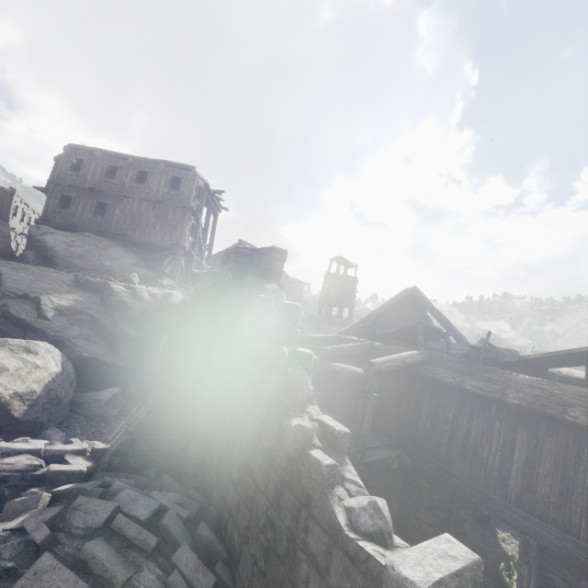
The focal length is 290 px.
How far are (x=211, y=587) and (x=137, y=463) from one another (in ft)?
9.36

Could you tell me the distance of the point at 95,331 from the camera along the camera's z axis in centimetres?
1227

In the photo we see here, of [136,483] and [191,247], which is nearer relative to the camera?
[136,483]

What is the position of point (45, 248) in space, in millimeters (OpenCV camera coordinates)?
(-13617, -2492, 16109)

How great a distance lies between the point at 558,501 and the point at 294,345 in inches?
252

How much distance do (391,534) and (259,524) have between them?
6.90 feet

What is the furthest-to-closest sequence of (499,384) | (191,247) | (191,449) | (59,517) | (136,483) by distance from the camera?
(191,247)
(499,384)
(191,449)
(136,483)
(59,517)

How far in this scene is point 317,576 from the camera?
3.05 meters

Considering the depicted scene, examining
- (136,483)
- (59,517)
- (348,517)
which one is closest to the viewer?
(348,517)

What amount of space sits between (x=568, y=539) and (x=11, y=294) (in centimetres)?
1767

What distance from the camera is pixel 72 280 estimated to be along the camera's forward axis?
44.9 feet

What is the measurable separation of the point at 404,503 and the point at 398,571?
25.8 ft

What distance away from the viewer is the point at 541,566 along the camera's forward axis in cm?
598

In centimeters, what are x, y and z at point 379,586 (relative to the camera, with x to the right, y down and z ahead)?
(71, 242, 243)

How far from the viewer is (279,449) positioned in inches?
161

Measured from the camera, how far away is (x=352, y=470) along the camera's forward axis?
3777 millimetres

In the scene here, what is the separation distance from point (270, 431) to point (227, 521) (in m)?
1.94

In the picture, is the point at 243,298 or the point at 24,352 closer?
the point at 243,298

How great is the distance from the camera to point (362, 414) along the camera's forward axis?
7832 millimetres

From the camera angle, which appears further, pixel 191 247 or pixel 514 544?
pixel 191 247

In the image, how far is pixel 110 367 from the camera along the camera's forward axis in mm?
11781

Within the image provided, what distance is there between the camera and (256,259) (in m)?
6.99

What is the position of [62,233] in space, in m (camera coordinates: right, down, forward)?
(-13.84, -3.60, 17.61)
